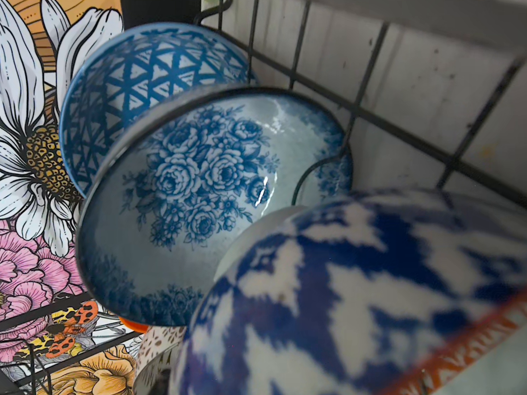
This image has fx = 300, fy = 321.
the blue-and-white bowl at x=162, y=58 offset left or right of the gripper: 0.032 meters to the left
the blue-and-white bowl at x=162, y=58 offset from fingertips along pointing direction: 0.124 meters
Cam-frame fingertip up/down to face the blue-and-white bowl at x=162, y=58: Up
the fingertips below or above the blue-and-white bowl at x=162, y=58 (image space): Below
